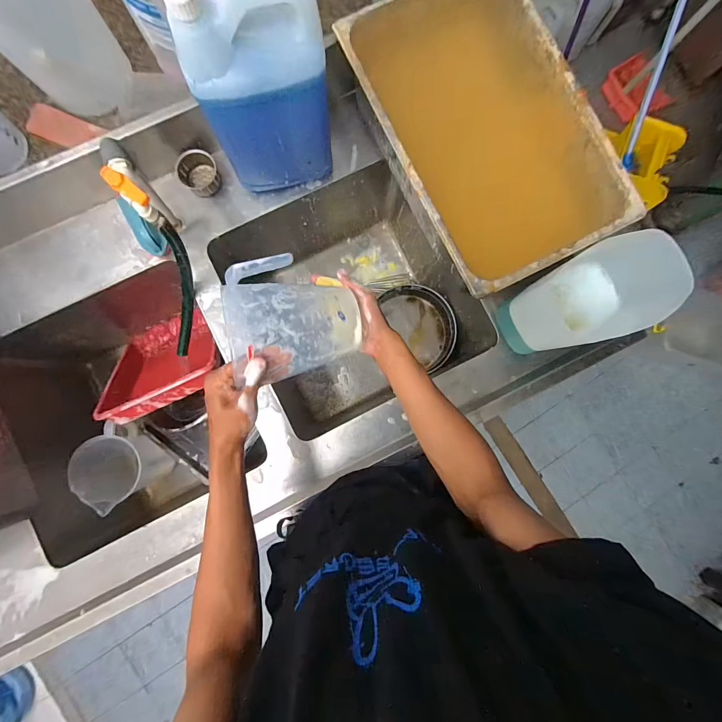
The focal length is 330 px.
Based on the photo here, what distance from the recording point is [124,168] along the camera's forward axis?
43.5 cm

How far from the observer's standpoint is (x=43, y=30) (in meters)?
0.504

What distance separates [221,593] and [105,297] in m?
0.732

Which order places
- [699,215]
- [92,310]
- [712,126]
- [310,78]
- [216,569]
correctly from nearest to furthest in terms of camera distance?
1. [216,569]
2. [310,78]
3. [92,310]
4. [699,215]
5. [712,126]

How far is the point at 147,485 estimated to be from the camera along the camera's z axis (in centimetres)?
88.9

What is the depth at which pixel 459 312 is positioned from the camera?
31.64 inches

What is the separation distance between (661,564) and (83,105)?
2355mm

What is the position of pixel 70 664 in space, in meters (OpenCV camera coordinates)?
(-1.138, 1.186, 1.305)

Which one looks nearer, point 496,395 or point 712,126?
point 496,395

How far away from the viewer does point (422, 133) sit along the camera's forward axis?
0.686 m

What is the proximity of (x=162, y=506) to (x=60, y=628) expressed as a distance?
32.5 centimetres

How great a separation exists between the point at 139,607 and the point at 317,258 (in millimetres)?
1595

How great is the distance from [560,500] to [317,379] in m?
1.194

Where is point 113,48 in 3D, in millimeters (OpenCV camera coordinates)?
(-448, -566, 603)

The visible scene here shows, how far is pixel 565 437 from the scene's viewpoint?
1.404 metres

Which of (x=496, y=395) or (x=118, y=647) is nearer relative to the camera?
(x=496, y=395)

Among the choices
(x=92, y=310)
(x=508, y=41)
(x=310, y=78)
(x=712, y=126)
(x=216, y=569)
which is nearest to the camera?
(x=216, y=569)

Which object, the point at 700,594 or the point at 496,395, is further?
the point at 700,594

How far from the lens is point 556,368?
0.642m

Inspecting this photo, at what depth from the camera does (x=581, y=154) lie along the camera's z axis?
576 millimetres

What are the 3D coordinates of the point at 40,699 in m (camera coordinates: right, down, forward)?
(-1.251, 1.323, 1.302)

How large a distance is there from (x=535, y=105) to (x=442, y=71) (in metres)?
0.182

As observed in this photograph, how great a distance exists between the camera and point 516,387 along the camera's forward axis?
2.137ft
